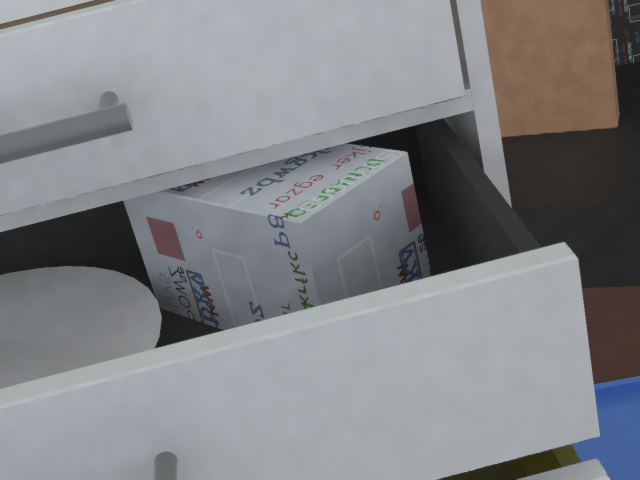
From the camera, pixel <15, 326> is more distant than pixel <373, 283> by 3 inches.
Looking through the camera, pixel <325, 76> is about 17 inches away.
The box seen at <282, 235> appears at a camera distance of 16 inches.
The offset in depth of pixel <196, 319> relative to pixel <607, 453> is -5 inches.
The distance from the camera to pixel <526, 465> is 19 inches.
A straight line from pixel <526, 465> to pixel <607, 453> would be 7 inches long.
